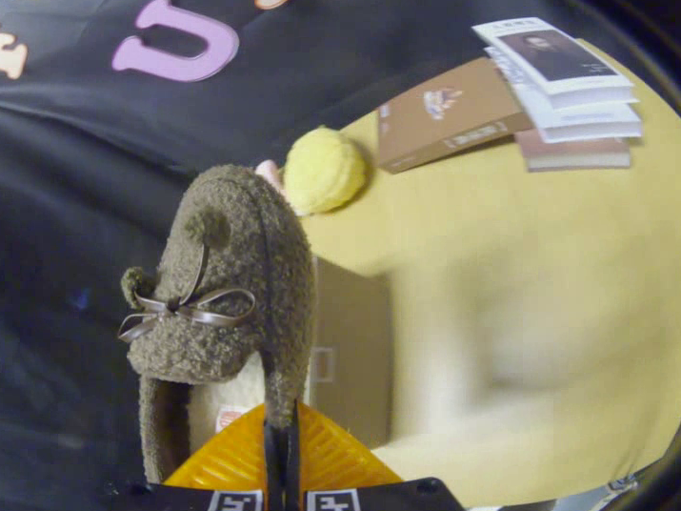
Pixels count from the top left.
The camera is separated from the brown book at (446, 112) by 42 centimetres.
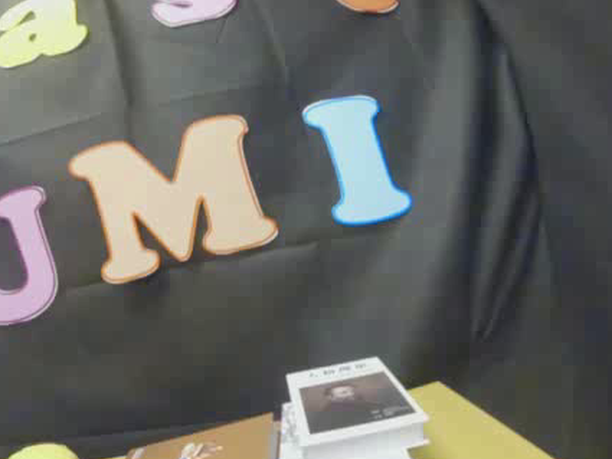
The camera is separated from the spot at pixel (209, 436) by 67 centimetres.
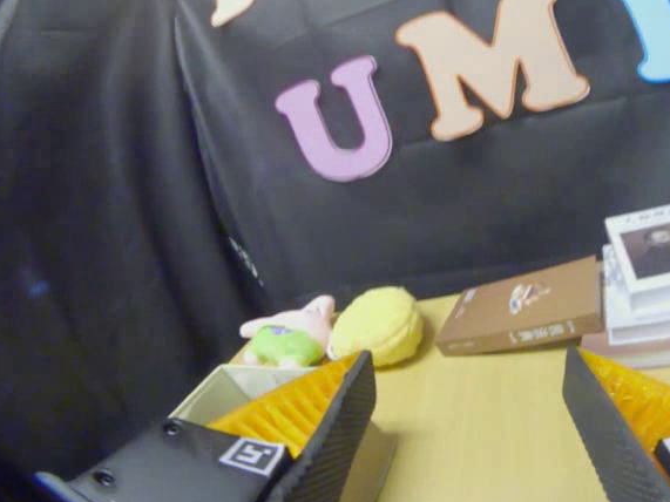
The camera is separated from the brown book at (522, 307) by 53 centimetres.
